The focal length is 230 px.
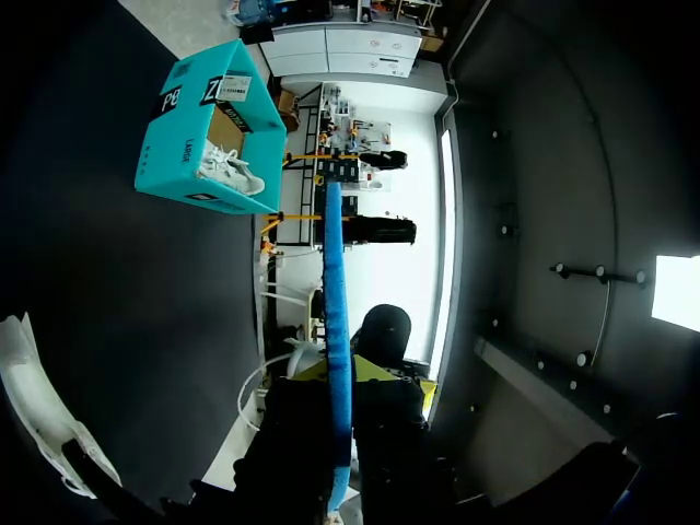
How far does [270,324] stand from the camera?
10.456 ft

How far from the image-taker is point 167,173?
239mm

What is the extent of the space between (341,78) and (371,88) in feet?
1.457

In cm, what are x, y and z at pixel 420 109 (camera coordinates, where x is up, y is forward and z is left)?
(255.6, 295.7, -117.5)

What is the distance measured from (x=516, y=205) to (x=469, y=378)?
265.6cm

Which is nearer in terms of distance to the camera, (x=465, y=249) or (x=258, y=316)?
(x=258, y=316)

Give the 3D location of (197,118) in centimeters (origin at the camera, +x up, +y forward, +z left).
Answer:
(21.8, 23.0, 21.9)

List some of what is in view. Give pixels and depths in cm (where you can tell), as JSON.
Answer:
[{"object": "teal shoebox", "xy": [208, 126], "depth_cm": 23.6}, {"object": "insole", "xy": [46, 410]}]

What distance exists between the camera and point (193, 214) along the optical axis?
440 millimetres

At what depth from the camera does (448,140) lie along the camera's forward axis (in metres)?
2.651

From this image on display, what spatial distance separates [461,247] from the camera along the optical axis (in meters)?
2.814

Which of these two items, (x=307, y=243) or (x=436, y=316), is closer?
(x=307, y=243)

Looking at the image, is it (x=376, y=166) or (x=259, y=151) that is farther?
(x=376, y=166)

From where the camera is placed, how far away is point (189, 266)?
1.453ft

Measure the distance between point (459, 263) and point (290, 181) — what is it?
264.6 centimetres

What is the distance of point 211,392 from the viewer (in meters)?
0.490

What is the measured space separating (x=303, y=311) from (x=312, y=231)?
1209mm

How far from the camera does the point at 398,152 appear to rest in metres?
2.392
